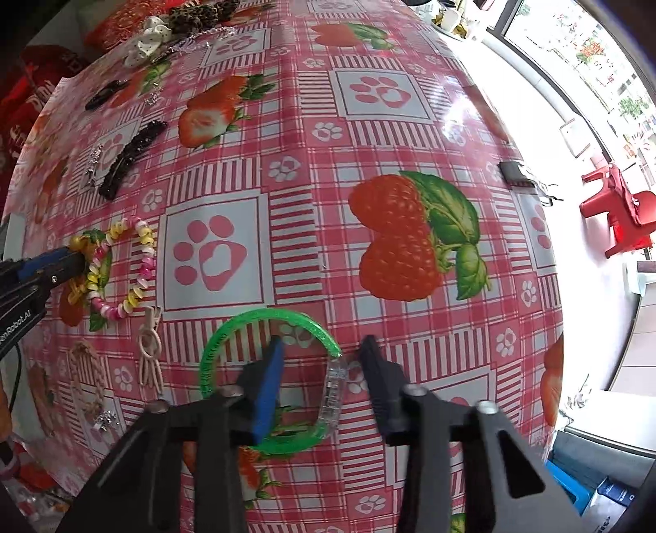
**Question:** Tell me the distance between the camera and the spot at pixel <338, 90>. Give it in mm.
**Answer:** 155 millimetres

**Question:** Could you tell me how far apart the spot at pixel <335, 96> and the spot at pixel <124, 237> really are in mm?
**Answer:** 186 millimetres

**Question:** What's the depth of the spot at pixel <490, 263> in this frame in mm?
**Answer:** 134 millimetres

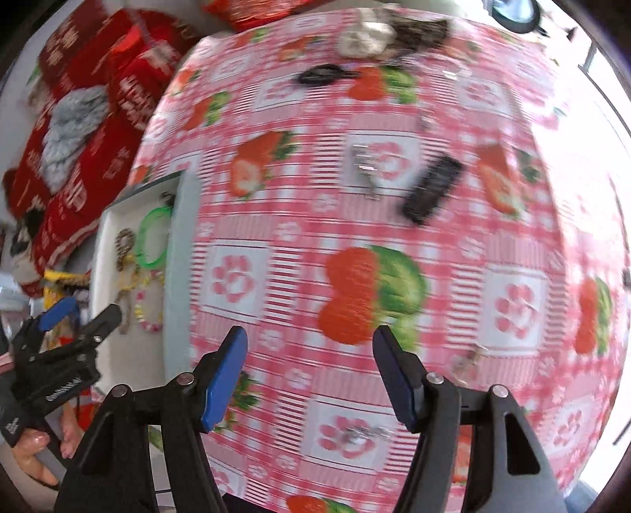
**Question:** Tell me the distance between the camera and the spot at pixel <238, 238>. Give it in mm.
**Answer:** 226 millimetres

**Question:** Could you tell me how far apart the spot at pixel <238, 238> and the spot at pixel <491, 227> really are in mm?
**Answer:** 231 millimetres

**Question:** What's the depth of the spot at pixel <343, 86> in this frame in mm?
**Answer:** 225 millimetres

